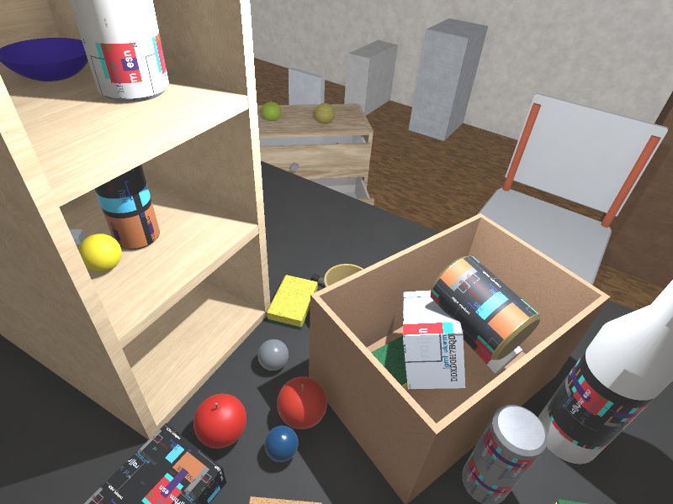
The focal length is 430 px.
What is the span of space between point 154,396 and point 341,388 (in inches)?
9.63

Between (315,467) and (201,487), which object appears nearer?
(201,487)

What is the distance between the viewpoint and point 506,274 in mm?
634

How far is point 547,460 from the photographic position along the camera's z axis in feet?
1.775

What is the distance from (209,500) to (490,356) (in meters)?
0.351

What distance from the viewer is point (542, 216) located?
1651mm

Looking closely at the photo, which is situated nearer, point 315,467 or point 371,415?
point 371,415

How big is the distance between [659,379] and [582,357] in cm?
7.8

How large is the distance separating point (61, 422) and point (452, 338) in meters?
0.491

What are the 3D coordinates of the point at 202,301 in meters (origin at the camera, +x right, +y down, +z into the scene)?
(-0.213, 0.078, 0.689)

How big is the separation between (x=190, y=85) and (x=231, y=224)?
0.175 meters

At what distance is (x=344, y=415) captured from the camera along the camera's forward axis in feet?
1.802

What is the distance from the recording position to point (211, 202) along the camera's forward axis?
1.939 feet

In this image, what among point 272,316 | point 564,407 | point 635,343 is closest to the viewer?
point 635,343

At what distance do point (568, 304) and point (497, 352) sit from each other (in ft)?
0.519

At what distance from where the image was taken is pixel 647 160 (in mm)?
1434

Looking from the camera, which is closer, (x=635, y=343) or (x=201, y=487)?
(x=635, y=343)

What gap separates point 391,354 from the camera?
611 millimetres

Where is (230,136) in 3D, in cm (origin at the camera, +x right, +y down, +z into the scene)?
(-12.3, -13.3, 50.2)

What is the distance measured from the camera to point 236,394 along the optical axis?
1.922ft

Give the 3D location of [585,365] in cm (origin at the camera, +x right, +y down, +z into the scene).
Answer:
(27.2, 12.4, 47.4)

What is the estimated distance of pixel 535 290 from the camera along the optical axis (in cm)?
60.1

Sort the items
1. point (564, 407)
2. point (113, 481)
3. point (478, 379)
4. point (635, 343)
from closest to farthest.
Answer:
point (635, 343)
point (113, 481)
point (564, 407)
point (478, 379)
